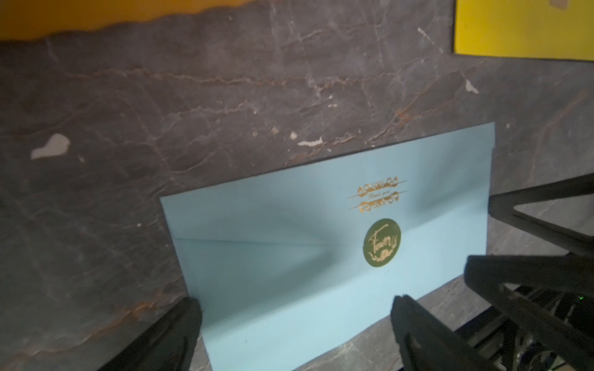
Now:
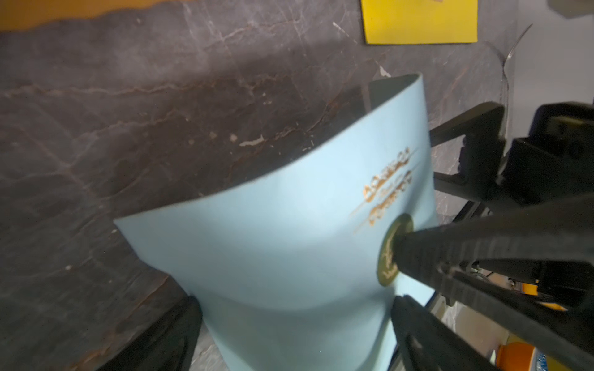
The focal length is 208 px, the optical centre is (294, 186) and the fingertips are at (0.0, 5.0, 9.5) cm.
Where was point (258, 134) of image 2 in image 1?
[318, 136]
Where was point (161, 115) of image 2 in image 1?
[233, 106]
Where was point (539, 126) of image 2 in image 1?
out of view
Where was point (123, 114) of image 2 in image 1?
[203, 100]
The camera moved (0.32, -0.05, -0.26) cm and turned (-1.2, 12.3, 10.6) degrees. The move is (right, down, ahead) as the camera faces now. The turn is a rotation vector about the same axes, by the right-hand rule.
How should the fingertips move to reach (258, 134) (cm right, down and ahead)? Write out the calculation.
In image 1: (318, 136)
Lens distortion: small
With the camera's turn undone = (318, 136) rotated by (1.2, -12.3, -10.6) degrees = (263, 132)
Parallax in x = 263 - 258 = 5 px, too small to triangulate
Estimated depth: about 10.7 cm
Right of the camera: about -1.8 cm
Down from the camera: about -2.5 cm
From the fingertips = (right, down, depth) - fingertips = (-1.8, -2.5, 10.7) - (0.0, 5.0, 9.5) = (-1.8, -7.5, 1.2) cm
Between the fingers? no
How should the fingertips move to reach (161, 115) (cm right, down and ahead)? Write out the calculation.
In image 1: (233, 106)
Lens distortion: small
With the camera's turn undone = (233, 106) rotated by (1.2, -12.3, -10.6) degrees = (163, 111)
Parallax in y = 111 - 115 = -4 px, too small to triangulate
Estimated depth: about 8.2 cm
Right of the camera: about -5.3 cm
Down from the camera: about -2.6 cm
From the fingertips = (right, down, depth) - fingertips = (-5.3, -2.6, 8.2) - (0.0, 5.0, 9.5) = (-5.3, -7.6, -1.3) cm
Between the fingers? no
